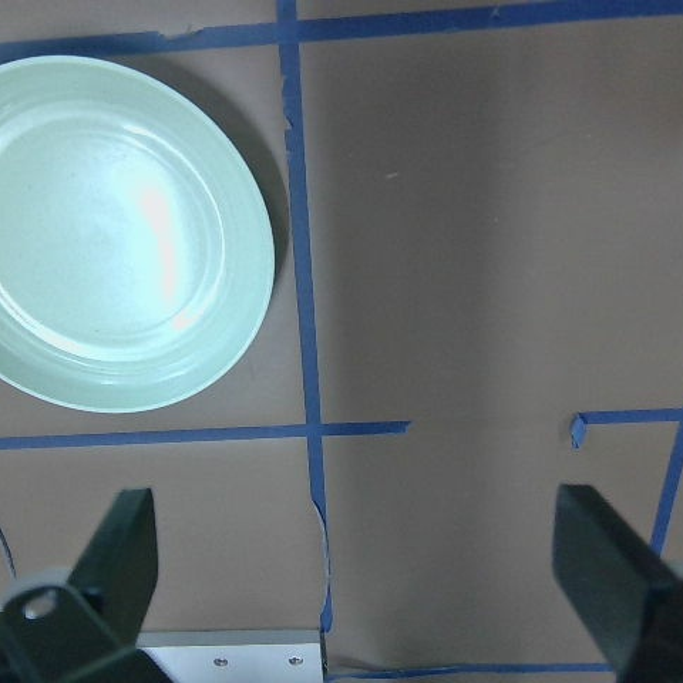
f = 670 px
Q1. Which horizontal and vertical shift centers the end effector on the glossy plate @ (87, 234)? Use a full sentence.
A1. Along its own axes, the gripper should go toward the glossy plate by 13.6 cm to the left and 5.3 cm up.

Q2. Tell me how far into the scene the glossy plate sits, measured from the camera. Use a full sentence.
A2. The z-distance from the camera to the glossy plate is 36.5 cm.

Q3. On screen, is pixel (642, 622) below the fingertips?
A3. Yes.

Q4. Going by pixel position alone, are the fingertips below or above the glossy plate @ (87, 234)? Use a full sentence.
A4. In the photo, the fingertips are below the glossy plate @ (87, 234).

